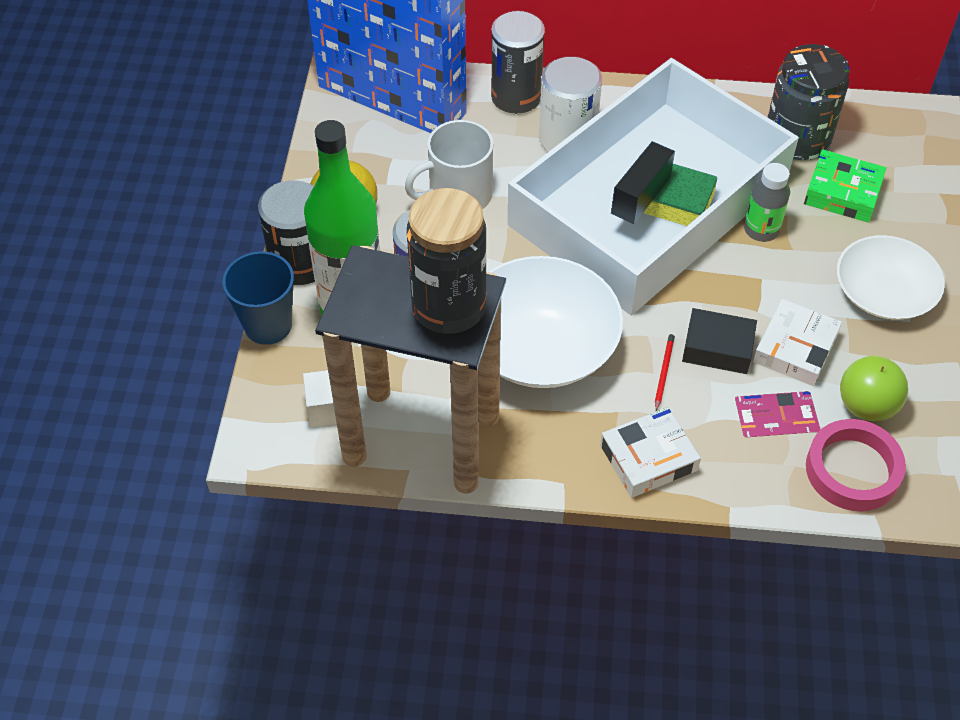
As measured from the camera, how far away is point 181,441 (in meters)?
2.271

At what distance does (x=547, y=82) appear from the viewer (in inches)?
64.79

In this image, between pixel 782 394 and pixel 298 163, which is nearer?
pixel 782 394

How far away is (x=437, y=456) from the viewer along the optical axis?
1469 mm

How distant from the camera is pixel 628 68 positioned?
6.588 feet

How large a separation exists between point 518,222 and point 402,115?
0.239 meters

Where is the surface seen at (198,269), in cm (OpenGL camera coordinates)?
(-51.7, 16.6, -248.5)

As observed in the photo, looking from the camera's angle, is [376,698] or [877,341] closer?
[877,341]

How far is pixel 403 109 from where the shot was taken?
5.711ft

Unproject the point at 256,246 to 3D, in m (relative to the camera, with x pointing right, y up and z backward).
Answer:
(-0.415, 0.211, -2.516)

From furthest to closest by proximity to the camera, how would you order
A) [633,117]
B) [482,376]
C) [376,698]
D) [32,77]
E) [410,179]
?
[32,77] > [376,698] > [633,117] > [410,179] > [482,376]

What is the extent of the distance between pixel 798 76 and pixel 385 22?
0.502m

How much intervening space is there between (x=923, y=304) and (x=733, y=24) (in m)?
0.562

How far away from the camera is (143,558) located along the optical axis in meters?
2.146

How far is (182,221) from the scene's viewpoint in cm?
255.2

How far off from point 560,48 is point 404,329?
2.817 feet

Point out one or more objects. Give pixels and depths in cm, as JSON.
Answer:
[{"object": "jar", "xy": [447, 260], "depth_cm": 117.3}]

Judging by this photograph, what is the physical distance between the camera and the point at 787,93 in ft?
5.394
